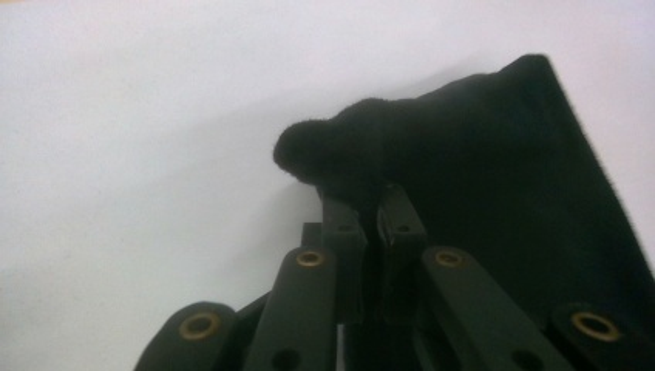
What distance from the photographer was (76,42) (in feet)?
0.538

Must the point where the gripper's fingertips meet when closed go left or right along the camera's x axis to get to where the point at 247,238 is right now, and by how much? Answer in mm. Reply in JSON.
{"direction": "left", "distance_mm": 46}

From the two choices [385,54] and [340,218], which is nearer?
[340,218]

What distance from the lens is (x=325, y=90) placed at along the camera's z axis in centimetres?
18.4

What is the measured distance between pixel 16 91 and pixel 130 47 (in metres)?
0.053

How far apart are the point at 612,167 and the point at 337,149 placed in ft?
0.649

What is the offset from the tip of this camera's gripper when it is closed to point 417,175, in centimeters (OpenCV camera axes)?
(3.1, -1.1, 4.0)

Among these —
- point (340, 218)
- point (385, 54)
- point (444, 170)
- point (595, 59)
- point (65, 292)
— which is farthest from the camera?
point (595, 59)

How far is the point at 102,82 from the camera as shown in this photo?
160 millimetres

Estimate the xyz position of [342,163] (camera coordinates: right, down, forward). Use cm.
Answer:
(0.5, -0.7, 11.4)

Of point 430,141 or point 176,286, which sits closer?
point 176,286

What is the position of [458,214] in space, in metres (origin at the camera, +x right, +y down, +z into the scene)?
(0.063, 0.014, 0.159)

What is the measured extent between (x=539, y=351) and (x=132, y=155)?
6.39 inches

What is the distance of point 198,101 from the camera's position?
16.7 centimetres

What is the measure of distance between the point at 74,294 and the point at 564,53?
318 mm

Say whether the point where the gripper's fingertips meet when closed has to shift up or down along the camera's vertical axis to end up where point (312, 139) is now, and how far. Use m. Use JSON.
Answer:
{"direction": "up", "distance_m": 0.022}

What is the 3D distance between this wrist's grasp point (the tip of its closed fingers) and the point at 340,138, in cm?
2.4

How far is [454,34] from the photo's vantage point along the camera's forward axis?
0.717ft

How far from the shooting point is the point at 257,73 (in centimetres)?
17.9

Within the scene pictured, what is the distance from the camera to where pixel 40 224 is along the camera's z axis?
0.135 meters

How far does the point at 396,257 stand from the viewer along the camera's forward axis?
0.080 metres

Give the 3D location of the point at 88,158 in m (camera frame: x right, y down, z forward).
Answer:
(-0.105, -0.012, 0.147)

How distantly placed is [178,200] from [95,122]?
0.177ft

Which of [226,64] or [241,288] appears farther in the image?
[226,64]

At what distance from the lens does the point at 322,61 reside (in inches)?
7.49

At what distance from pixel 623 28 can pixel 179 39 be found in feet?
1.058

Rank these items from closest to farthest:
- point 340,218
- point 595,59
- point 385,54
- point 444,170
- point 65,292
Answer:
point 340,218 < point 65,292 < point 444,170 < point 385,54 < point 595,59
